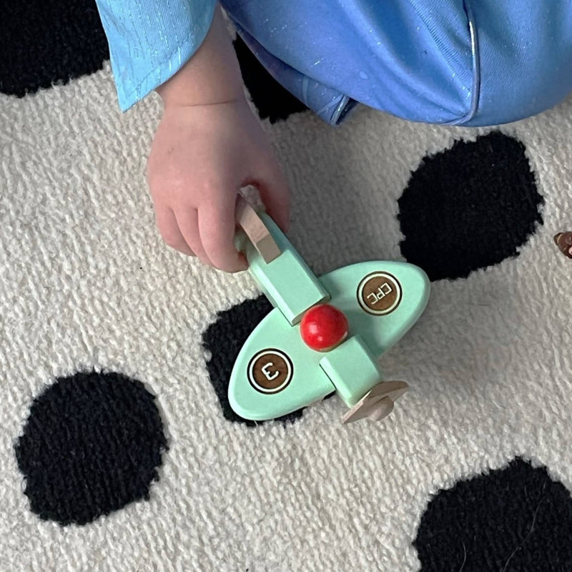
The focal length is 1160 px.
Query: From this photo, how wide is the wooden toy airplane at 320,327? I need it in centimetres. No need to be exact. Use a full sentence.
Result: The estimated width of the wooden toy airplane at 320,327 is 14cm.
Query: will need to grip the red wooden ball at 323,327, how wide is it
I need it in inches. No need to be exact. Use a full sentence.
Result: Width-wise, the red wooden ball at 323,327 comes in at 1in.
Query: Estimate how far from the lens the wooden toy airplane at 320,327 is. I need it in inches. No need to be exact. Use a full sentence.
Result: The depth of the wooden toy airplane at 320,327 is 23in.
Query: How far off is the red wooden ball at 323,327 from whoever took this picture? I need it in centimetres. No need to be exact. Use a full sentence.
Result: The red wooden ball at 323,327 appears at a camera distance of 59cm.
